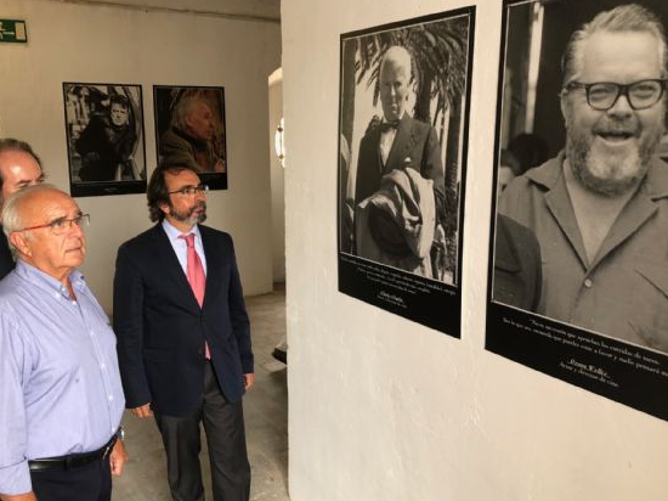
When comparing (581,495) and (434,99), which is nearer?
(581,495)

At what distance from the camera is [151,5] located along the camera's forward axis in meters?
6.23

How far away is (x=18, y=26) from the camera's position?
18.2 feet

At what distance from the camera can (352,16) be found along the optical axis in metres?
2.30

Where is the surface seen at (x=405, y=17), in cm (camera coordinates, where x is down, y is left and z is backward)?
(-80, -24, -206)

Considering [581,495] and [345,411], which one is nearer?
[581,495]

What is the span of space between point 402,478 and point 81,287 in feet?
4.61

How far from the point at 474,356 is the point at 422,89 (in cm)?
90

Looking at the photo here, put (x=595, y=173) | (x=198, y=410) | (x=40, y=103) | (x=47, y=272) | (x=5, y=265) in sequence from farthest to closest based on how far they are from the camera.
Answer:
(x=40, y=103)
(x=198, y=410)
(x=5, y=265)
(x=47, y=272)
(x=595, y=173)

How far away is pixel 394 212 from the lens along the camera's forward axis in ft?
7.13

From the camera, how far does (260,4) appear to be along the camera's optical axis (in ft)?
22.2

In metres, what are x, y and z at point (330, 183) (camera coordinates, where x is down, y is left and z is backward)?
(-0.28, 0.01, -2.52)

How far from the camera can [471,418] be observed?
198 cm

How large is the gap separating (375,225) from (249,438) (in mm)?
2284

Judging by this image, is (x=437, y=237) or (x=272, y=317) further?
(x=272, y=317)

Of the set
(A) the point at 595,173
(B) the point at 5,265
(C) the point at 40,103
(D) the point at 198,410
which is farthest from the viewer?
(C) the point at 40,103

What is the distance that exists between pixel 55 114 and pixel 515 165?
5.43 m

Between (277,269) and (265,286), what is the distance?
1135 millimetres

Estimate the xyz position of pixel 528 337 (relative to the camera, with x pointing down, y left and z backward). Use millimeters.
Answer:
(250, -560, -1723)

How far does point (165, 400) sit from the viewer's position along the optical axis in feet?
8.27

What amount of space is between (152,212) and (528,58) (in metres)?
1.66

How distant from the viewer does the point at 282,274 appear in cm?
863

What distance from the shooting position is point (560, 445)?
169 cm
